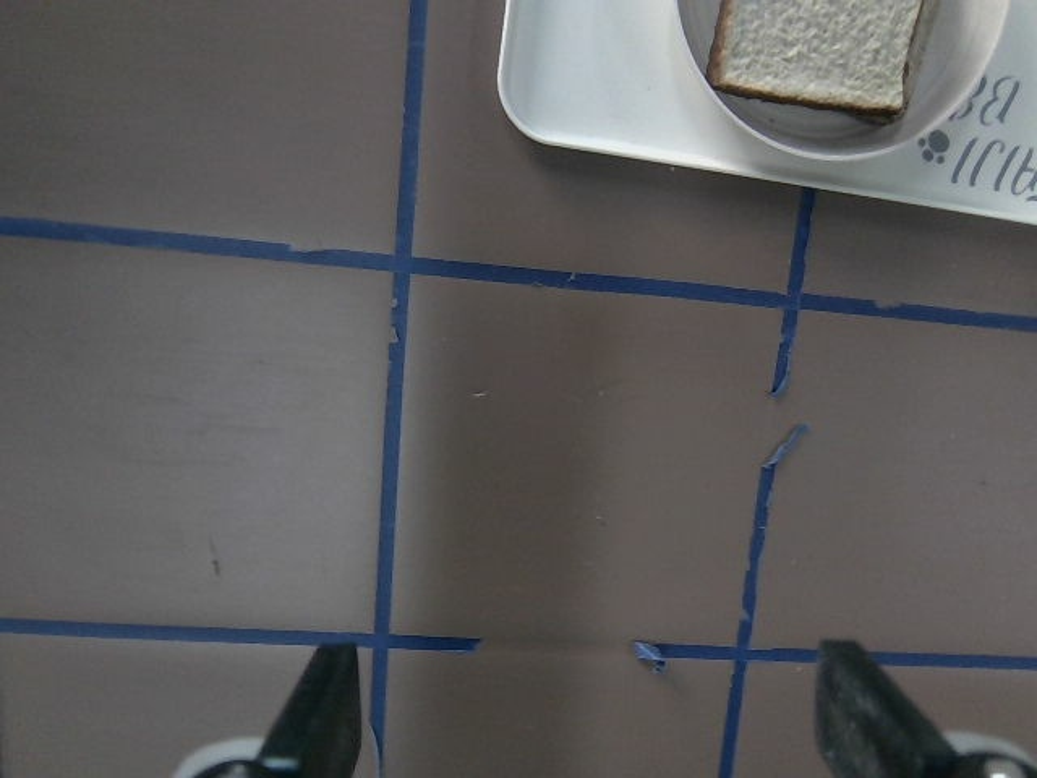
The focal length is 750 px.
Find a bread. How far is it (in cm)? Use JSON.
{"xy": [819, 49], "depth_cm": 41.2}
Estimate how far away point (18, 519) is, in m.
0.481
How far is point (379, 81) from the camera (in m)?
0.442
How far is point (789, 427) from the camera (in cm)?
47.0
